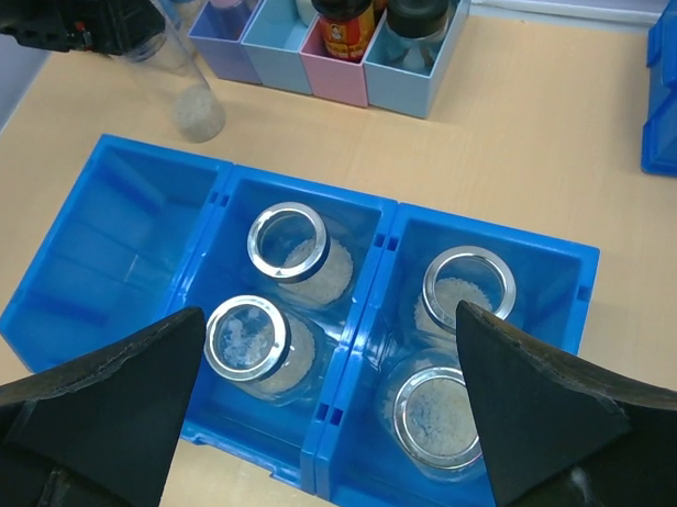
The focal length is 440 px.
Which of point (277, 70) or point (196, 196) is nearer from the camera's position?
point (196, 196)

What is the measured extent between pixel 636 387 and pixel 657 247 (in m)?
0.418

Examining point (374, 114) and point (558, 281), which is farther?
point (374, 114)

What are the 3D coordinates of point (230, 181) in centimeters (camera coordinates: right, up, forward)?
(-9.4, 6.3, 38.1)

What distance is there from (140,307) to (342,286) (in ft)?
0.764

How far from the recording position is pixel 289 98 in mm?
543

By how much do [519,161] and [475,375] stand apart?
1.295 ft

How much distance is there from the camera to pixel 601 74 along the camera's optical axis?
48.0cm

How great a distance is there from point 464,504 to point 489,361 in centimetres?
31.9

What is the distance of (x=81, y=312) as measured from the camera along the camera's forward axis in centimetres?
44.1

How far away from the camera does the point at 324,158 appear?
1.653 feet

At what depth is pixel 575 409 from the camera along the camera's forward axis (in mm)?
67

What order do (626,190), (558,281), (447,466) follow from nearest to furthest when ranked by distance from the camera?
(447,466) → (558,281) → (626,190)

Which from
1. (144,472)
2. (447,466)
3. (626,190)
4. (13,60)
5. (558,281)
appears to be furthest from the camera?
(13,60)

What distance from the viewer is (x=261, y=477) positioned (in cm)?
39.6

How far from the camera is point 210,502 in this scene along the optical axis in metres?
0.396

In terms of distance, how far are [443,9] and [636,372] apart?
37.5 cm

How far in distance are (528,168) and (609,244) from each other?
11.0 cm

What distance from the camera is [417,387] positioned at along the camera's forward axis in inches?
11.84

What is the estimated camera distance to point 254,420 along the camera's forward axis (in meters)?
0.416

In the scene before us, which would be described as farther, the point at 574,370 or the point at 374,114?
the point at 374,114

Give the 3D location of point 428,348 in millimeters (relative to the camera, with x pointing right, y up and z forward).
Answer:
(75, -80, 364)

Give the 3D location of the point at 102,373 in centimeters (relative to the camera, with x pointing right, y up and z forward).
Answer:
(-5.0, -2.6, 9.2)
